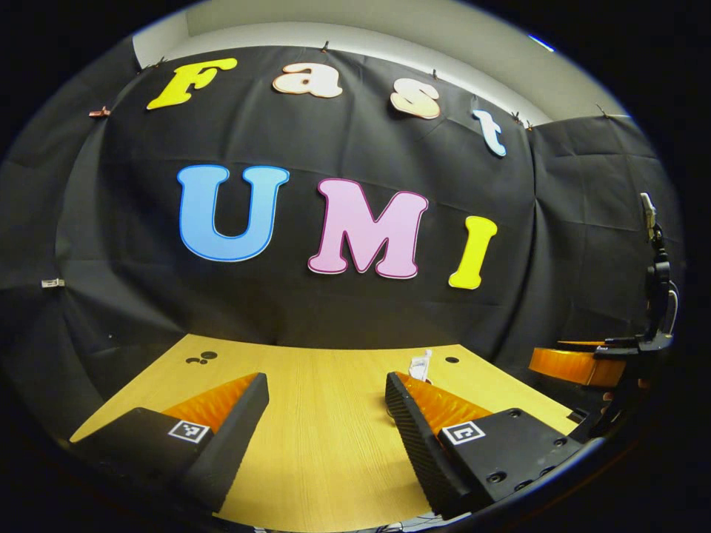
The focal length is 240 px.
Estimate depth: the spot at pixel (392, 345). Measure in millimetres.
819 mm
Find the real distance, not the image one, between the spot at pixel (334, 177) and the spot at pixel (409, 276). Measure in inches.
16.6 in
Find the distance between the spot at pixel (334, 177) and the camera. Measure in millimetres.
651 mm
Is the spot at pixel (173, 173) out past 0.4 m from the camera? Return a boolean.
true
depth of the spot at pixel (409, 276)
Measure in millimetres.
762 mm
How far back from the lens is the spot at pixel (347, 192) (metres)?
0.667 m
